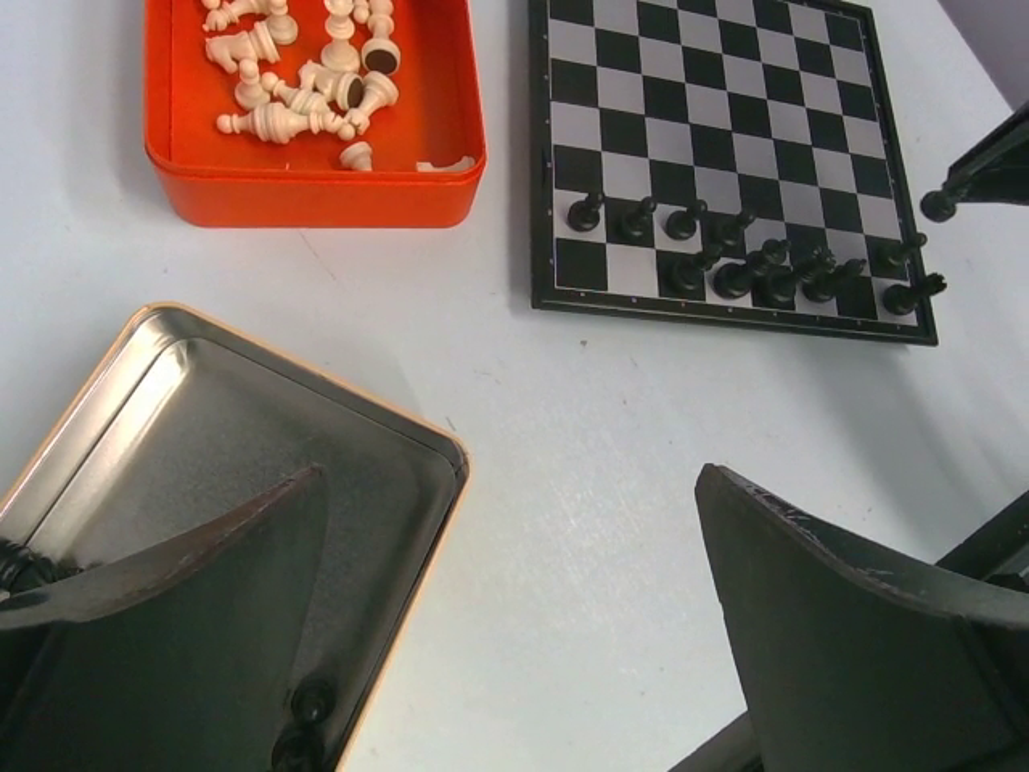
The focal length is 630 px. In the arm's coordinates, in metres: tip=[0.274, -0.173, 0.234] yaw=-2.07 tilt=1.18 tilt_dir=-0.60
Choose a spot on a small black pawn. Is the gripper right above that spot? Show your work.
Small black pawn: at (902, 298)
Going straight down, the gripper lands at: (422, 529)
Error right in the image ≈ 0.340 m
Error up in the image ≈ 0.167 m
Image right, in the arm's axes = (cos(yaw), sin(yaw)) = (cos(-2.07), sin(-2.07)) = (-0.479, -0.878)
Image up, in the arm's axes = (-sin(yaw), cos(yaw)) = (0.878, -0.479)
Move = error right * image right + error up * image up = 0.340 * (-0.479, -0.878) + 0.167 * (0.878, -0.479) = (-0.016, -0.379) m
Goal = tip + move = (0.274, -0.173) + (-0.016, -0.379) = (0.258, -0.552) m
Distance to move = sqrt((-0.016)^2 + (-0.379)^2) = 0.379 m
Lined up (within 0.02 m)? 0.379 >= 0.02, so no
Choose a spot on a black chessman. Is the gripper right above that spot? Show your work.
Black chessman: at (733, 280)
Going straight down, the gripper lands at: (422, 529)
Error right in the image ≈ 0.197 m
Error up in the image ≈ 0.162 m
Image right, in the arm's axes = (cos(yaw), sin(yaw)) = (cos(-2.07), sin(-2.07)) = (-0.479, -0.878)
Image up, in the arm's axes = (-sin(yaw), cos(yaw)) = (0.878, -0.479)
Move = error right * image right + error up * image up = 0.197 * (-0.479, -0.878) + 0.162 * (0.878, -0.479) = (0.048, -0.251) m
Goal = tip + move = (0.274, -0.173) + (0.048, -0.251) = (0.322, -0.424) m
Distance to move = sqrt(0.048^2 + (-0.251)^2) = 0.256 m
Lined up (within 0.02 m)? 0.256 >= 0.02, so no
